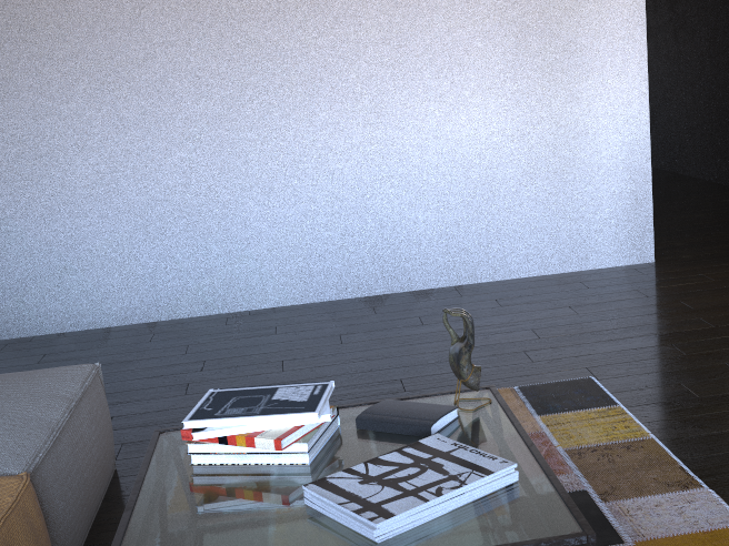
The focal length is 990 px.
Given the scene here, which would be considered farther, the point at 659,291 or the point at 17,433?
the point at 659,291

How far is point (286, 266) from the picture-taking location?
16.5ft

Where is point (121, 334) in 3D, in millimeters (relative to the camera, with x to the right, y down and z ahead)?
(-1164, 299, 4837)

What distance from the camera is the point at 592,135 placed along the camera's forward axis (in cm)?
502

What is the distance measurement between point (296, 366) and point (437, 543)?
2.50 meters

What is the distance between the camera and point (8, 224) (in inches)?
193

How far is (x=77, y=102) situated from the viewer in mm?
4808

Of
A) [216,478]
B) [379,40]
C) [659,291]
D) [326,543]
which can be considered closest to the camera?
[326,543]

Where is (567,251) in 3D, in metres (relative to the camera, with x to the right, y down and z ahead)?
(1.07, -0.11, 5.13)

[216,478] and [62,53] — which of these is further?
[62,53]

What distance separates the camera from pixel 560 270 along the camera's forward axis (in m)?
5.15

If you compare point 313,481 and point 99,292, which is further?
point 99,292

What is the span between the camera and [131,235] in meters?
4.95

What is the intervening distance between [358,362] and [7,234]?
6.61 ft

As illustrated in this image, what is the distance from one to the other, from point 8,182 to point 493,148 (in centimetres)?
236

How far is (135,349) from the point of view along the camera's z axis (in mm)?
4535

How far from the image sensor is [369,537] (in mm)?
1548

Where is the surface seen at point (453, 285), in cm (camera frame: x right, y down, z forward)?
(47, 7, 512)

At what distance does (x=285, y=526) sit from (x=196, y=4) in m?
3.61

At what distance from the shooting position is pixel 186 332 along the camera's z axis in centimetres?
474

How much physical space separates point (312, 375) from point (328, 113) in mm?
1594

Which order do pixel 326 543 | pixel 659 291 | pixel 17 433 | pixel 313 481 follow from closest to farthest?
pixel 326 543
pixel 313 481
pixel 17 433
pixel 659 291

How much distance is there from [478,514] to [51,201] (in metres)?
3.77
